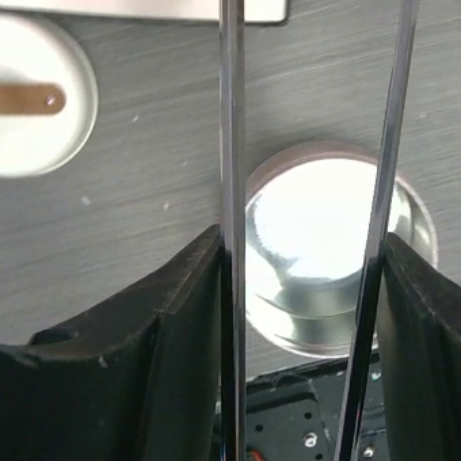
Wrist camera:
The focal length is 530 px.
<question>Would cropping away the left half of this picture keep the white lid in view? Format: JSON</question>
<answer>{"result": "no"}</answer>
<question>To drop the white lid out of the shot soonest, which way should the camera pan, right or left? Format: JSON</question>
<answer>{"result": "right"}</answer>
